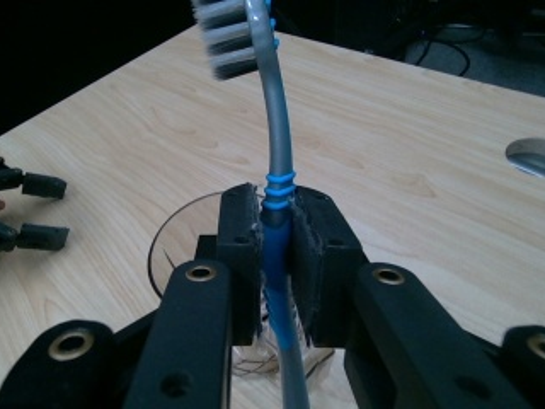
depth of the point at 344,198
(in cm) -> 32.9cm.
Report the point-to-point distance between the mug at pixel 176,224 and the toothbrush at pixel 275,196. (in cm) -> 11.9cm.
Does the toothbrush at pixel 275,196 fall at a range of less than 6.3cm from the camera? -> No.
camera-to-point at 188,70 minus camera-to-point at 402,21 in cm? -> -104.7cm.
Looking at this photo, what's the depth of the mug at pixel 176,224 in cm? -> 20.3cm.
